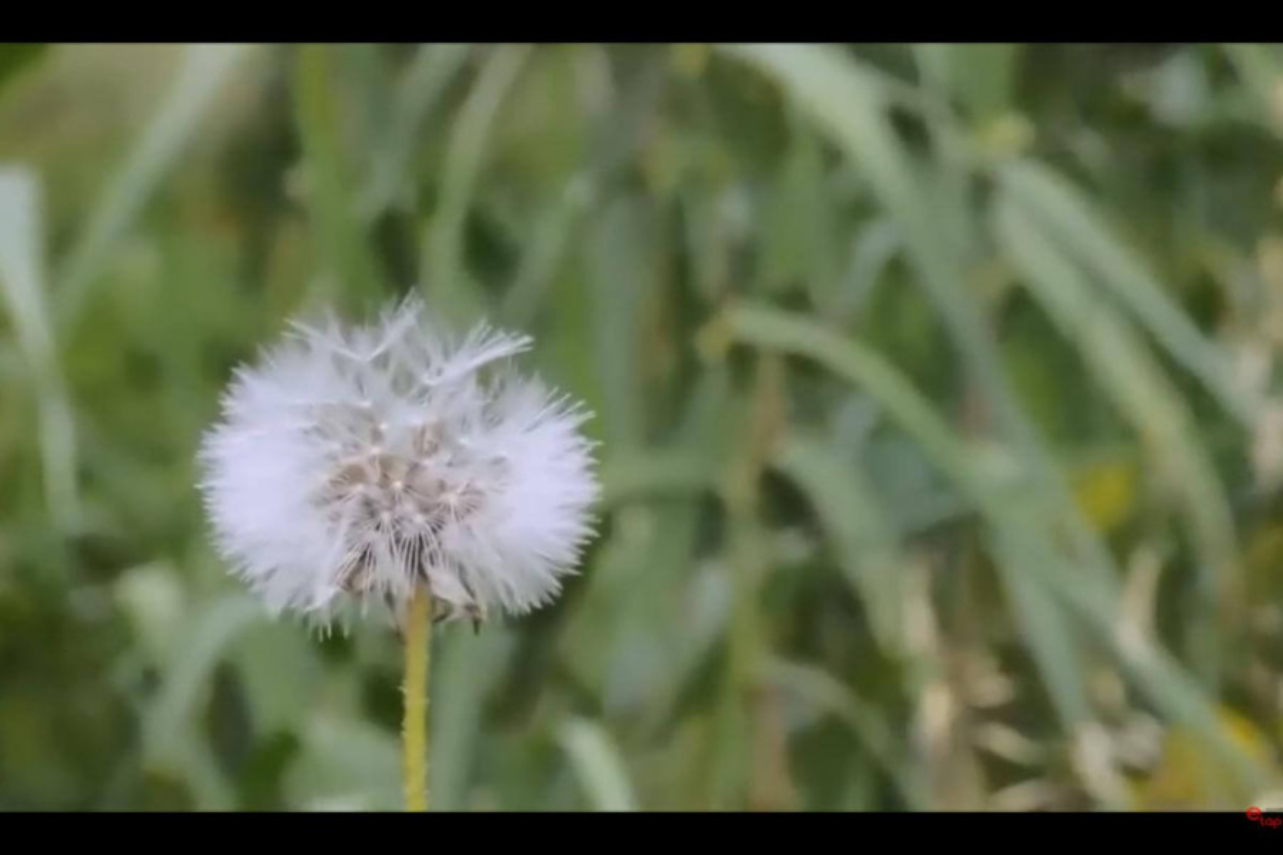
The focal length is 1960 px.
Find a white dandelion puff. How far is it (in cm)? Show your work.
Pixel: (397, 470)
Edges: (200, 453), (596, 488)
Span in pixels = sqrt((596 - 200)^2 + (488 - 453)^2) = 398 px
Physical span: about 4.4 cm
Depth = focal length * physical span / span in pixels = 1960 * 4.4 / 398 = 21.7 cm
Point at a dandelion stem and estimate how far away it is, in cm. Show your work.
Pixel: (415, 700)
Edges: (415, 811), (421, 586)
Span in pixels = sqrt((421 - 415)^2 + (811 - 586)^2) = 225 px
Physical span: about 2.2 cm
Depth = focal length * physical span / span in pixels = 1960 * 2.2 / 225 = 19.2 cm
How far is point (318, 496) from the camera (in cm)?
22.0
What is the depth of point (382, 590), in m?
0.20
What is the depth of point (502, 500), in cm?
21.5
